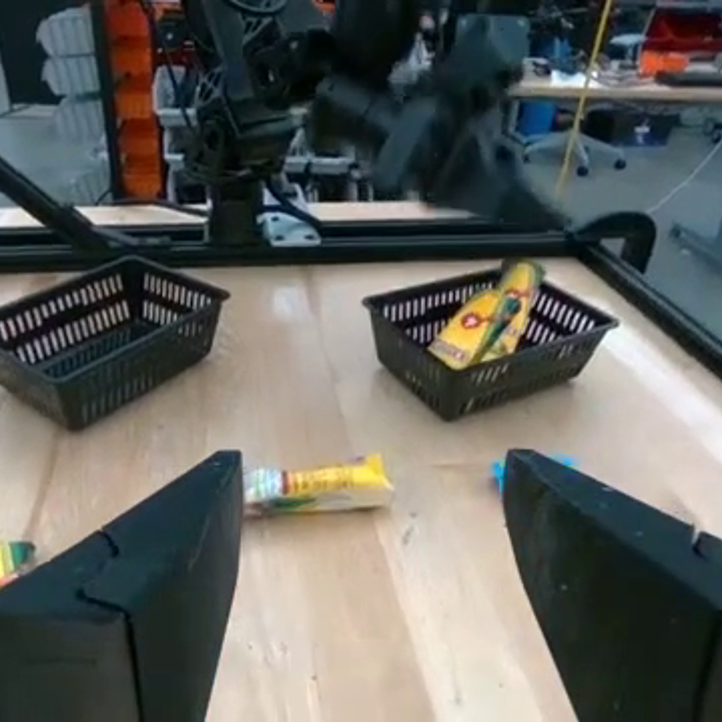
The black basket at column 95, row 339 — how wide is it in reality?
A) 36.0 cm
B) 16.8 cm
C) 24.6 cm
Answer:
B) 16.8 cm
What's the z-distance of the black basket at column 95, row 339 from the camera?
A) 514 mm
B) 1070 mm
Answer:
A) 514 mm
